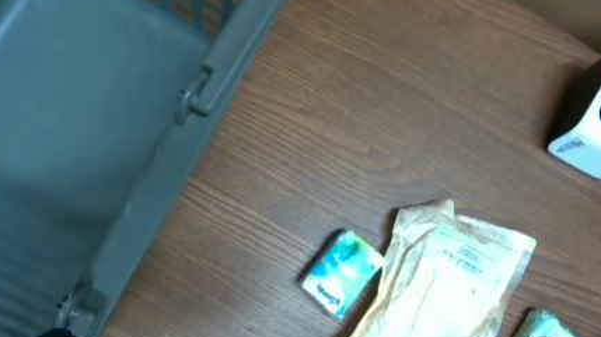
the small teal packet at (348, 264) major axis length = 0.07m.
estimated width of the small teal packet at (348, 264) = 0.05m.
